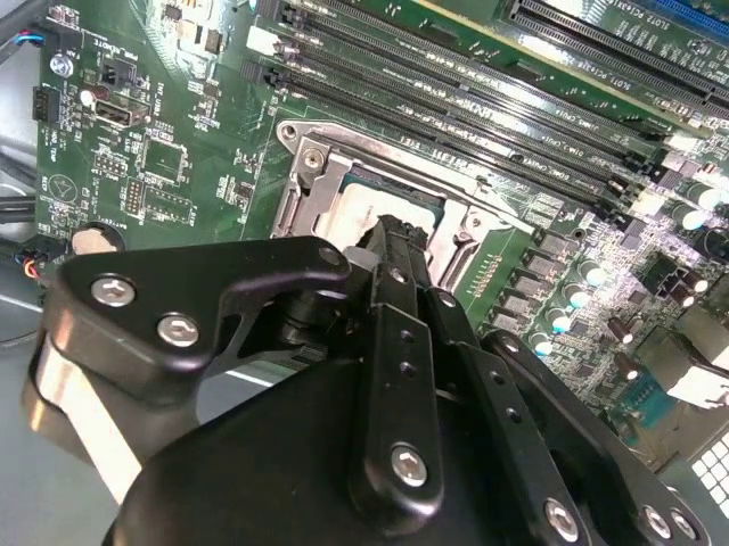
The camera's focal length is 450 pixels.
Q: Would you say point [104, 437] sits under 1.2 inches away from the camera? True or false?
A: False.
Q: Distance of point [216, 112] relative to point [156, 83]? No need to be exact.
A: 1 inch.
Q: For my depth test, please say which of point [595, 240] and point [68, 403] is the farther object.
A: Point [595, 240].
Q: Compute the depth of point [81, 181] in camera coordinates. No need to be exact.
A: 8 inches.
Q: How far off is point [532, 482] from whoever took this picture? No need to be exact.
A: 3 inches.
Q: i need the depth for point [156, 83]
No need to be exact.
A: 7 inches.
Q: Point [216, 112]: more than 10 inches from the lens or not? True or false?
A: False.
